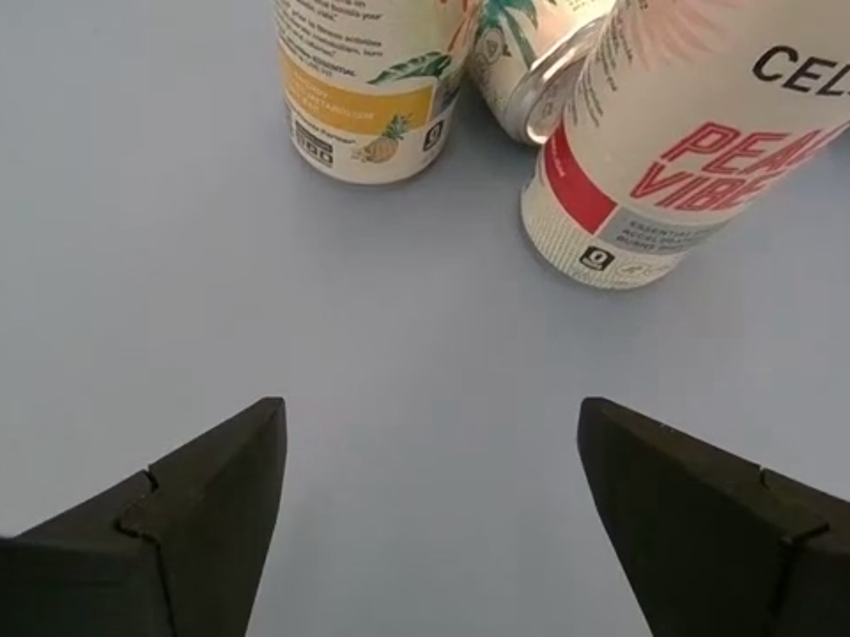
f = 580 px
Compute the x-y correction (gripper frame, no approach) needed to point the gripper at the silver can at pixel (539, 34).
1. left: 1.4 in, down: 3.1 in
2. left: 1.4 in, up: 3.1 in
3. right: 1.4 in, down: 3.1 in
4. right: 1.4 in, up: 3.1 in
4
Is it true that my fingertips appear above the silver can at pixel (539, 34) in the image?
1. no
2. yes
1
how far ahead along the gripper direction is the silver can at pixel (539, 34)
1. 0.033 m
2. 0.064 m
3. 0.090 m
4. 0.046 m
3
